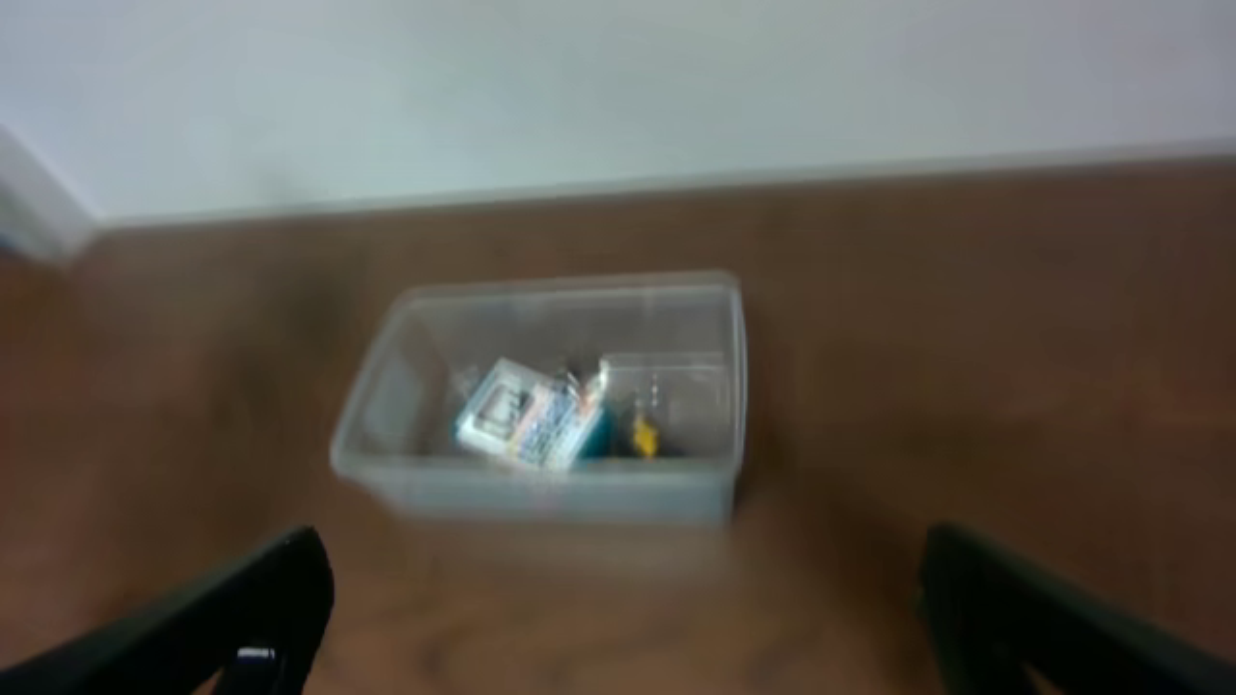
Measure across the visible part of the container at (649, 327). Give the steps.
Actual size ≈ 20.4 cm
Opposite edges: (537, 282), (537, 516)
Size in pixels = 516 − 282 = 234 px
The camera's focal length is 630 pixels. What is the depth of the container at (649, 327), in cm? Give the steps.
Depth = focal length × actual size ÷ size in pixels = 630 × 20.4 ÷ 234 = 54.9 cm
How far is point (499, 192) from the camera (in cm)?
86.8
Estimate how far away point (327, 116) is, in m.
0.81
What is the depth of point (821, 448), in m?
0.51
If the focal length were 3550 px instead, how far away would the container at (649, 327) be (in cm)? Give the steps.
Depth = focal length × actual size ÷ size in pixels = 3550 × 20.4 ÷ 234 = 309.5 cm
